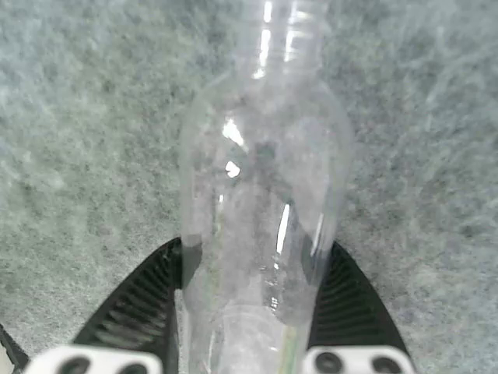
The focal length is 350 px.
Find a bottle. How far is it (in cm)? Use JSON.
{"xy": [267, 138], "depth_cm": 10.2}
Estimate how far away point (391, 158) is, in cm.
10.4
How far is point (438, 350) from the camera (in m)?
0.136
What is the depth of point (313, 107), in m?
0.096
